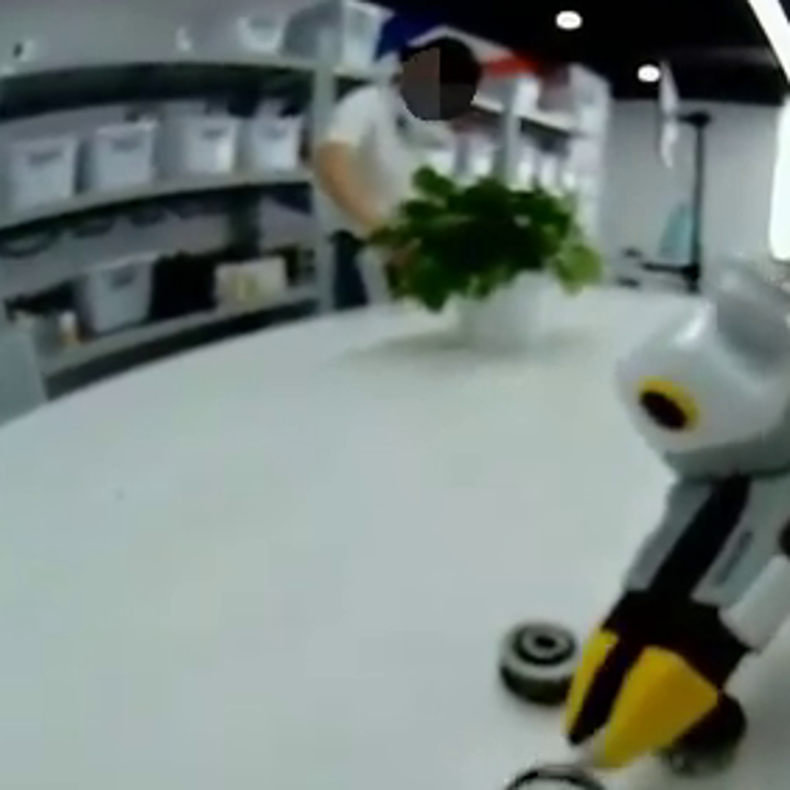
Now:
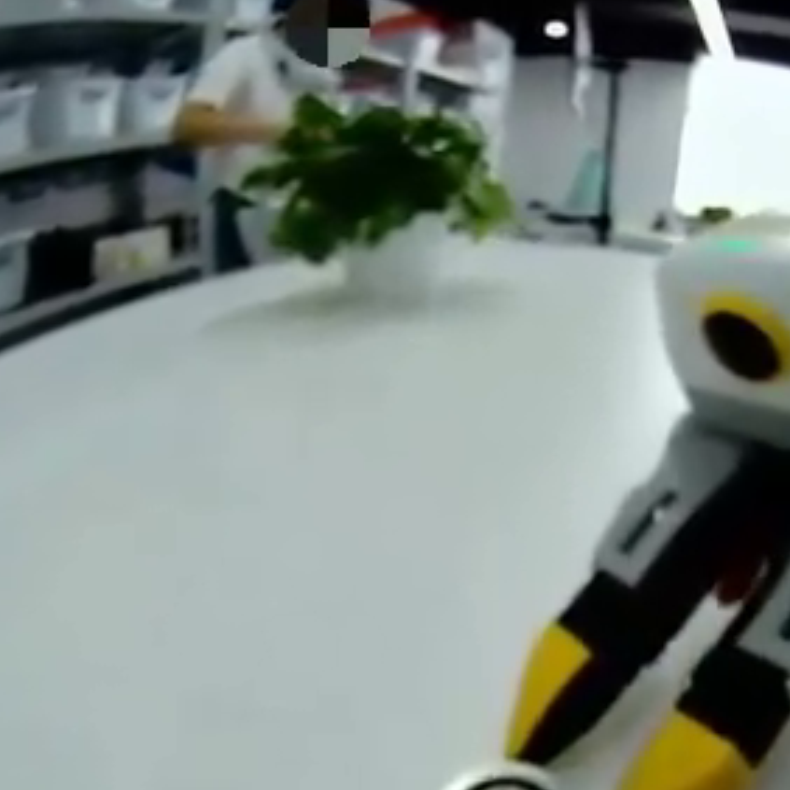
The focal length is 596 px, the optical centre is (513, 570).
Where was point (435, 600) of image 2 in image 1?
[519, 552]
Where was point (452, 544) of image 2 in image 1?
[533, 522]
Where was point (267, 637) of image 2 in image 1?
[410, 565]
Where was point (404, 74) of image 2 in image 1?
[505, 119]
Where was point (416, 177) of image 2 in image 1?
[517, 242]
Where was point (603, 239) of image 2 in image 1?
[694, 287]
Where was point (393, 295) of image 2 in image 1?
[498, 342]
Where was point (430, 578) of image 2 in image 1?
[516, 540]
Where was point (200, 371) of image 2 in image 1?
[342, 396]
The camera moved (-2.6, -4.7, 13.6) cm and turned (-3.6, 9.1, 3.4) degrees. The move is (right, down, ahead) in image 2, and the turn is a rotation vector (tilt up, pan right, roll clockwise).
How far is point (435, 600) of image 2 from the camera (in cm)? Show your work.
In image 1: (519, 552)
Lens distortion: small
Corrected for the turn = (519, 552) rotated by (3.6, -9.1, -3.4) degrees = (421, 516)
Shift in y = 516 − 600 = -84 px
Pixels from centre = 516 − 570 = -54 px
Depth = (focal length × move down − pixels from centre × move ahead) / shift = (596 × (-4.7) − (-54) × 13.6) / (-84) = (-2801.2 − (-734.4)) / (-84) = -2066.8 / (-84) = 24.6 cm
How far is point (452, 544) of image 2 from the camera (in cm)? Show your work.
In image 1: (533, 522)
Lens distortion: small
Corrected for the turn = (533, 522) rotated by (3.6, -9.1, -3.4) degrees = (434, 485)
Shift in y = 485 − 544 = -59 px
Pixels from centre = 485 − 570 = -85 px
Depth = (focal length × move down − pixels from centre × move ahead) / shift = (596 × (-4.7) − (-85) × 13.6) / (-59) = (-2801.2 − (-1156)) / (-59) = -1645.2 / (-59) = 27.9 cm
